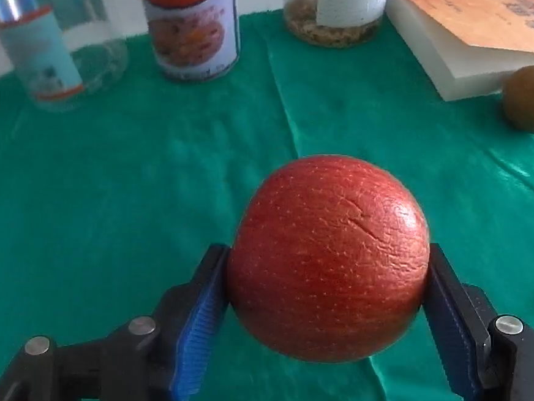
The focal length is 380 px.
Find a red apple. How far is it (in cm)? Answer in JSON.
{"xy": [327, 262], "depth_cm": 8.6}
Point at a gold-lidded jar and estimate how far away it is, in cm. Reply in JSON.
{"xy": [49, 5], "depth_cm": 16.5}
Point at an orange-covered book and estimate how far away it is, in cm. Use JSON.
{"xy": [500, 23], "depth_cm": 27.4}
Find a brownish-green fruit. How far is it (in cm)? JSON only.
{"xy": [533, 98], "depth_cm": 22.4}
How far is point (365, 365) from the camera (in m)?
0.153
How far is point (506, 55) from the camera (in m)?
0.255
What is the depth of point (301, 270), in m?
0.087
